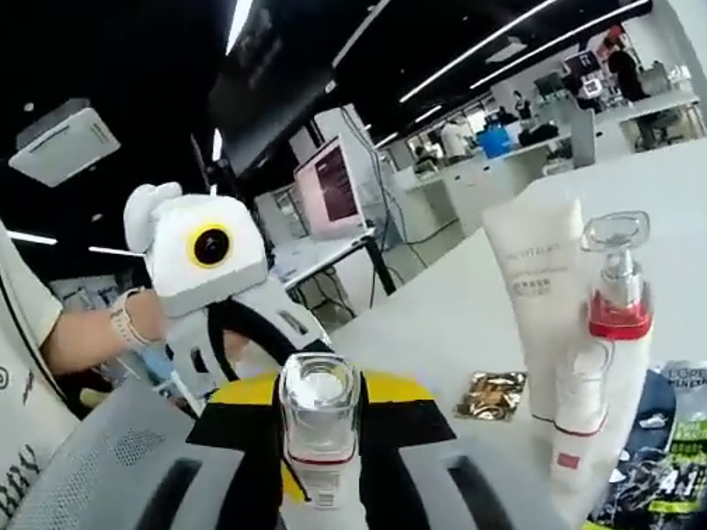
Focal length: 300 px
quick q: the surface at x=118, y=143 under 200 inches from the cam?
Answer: Yes.
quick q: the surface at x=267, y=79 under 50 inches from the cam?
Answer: Yes.
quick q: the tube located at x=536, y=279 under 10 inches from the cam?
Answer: Yes.
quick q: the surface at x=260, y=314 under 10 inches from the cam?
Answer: Yes.
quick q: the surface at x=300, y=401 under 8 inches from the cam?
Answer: Yes.
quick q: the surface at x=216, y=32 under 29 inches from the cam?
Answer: No.
